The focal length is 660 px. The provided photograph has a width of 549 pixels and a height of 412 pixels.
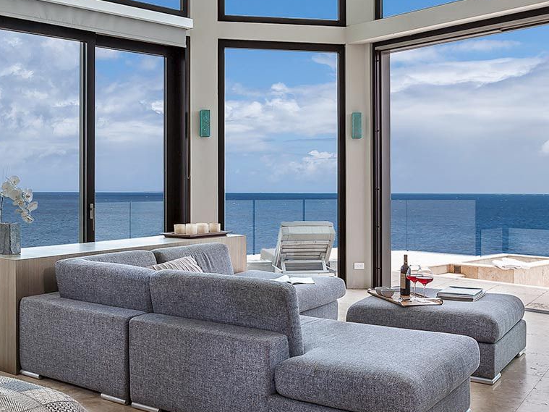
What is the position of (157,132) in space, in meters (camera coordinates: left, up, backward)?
(1.25, 0.78, -6.92)

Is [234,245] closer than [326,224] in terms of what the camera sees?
Yes

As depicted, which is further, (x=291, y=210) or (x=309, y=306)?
(x=291, y=210)

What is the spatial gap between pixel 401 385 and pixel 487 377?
1568 millimetres

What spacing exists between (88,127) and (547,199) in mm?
22184

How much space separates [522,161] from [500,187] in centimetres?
77

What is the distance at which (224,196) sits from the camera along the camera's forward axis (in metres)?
7.10

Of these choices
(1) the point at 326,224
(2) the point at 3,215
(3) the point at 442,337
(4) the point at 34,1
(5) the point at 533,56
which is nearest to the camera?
(3) the point at 442,337

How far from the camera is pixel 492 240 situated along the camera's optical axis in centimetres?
898

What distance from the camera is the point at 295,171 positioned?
26.8 ft

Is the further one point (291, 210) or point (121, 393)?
point (291, 210)

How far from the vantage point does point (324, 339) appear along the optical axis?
10.6ft

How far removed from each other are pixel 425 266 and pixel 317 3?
4.08 m

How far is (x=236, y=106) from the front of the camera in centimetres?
727

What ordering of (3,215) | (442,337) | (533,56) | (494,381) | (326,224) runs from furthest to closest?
(533,56)
(326,224)
(3,215)
(494,381)
(442,337)

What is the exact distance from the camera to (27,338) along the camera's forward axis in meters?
3.80

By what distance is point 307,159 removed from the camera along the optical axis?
781 cm

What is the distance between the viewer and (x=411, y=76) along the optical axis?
1657 cm

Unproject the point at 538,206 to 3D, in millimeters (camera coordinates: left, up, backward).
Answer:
(-9243, 2, -24219)

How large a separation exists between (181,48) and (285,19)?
3.83ft

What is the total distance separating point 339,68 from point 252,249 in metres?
2.26

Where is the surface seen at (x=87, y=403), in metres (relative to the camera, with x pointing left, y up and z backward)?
(0.98, -1.03, -3.40)

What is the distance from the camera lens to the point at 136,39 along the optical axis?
647 centimetres
